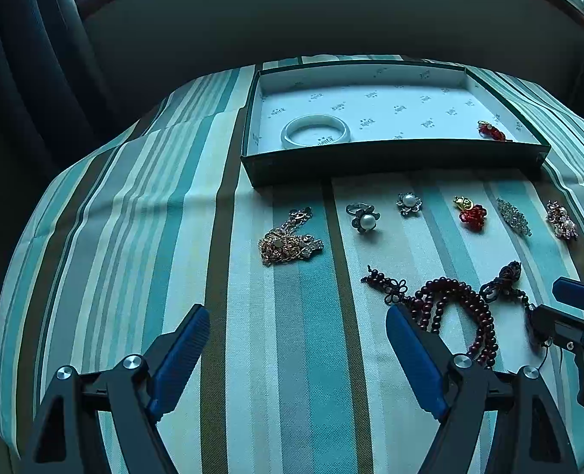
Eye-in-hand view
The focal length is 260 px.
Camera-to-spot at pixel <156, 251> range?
approx. 0.202 m

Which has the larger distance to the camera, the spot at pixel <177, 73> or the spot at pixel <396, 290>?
the spot at pixel <177, 73>

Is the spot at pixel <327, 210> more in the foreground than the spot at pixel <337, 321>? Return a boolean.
false

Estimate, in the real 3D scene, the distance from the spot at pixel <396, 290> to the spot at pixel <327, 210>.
approx. 0.082 m

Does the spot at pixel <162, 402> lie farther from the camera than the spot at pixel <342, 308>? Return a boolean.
false

